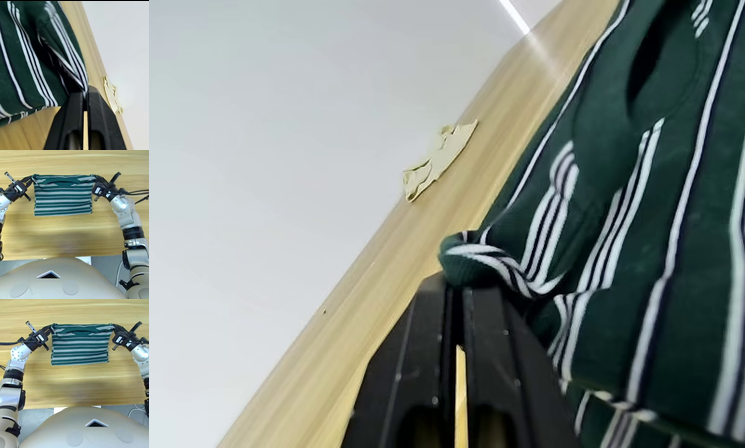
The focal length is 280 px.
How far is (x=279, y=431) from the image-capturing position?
1.214ft

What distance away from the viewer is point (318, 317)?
0.588 meters

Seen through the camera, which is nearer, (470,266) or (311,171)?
(470,266)

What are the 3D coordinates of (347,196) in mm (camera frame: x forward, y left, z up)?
(641, 235, 104)

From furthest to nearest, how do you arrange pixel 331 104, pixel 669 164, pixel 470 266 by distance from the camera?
pixel 331 104 → pixel 669 164 → pixel 470 266

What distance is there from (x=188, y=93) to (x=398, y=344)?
696 millimetres

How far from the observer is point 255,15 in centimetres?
53.8

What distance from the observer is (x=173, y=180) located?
0.494 metres

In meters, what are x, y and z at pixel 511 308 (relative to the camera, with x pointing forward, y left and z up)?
(0.066, -0.014, -0.015)

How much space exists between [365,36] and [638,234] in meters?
0.757

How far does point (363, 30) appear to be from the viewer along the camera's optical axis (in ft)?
2.086

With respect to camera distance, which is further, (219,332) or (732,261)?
(219,332)

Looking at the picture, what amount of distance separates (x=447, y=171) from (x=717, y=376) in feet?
1.773

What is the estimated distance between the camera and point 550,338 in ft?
0.276

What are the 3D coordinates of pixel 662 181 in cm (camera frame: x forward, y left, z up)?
(10.7, -8.0, 2.3)

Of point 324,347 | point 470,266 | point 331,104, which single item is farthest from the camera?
point 331,104

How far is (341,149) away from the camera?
0.625 metres

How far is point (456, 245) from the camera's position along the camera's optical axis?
8.1 cm

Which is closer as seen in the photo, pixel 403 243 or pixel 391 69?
pixel 403 243

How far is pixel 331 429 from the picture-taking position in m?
0.280

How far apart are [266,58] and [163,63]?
0.167m

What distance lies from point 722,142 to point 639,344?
0.088m

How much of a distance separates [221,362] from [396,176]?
52.5 centimetres
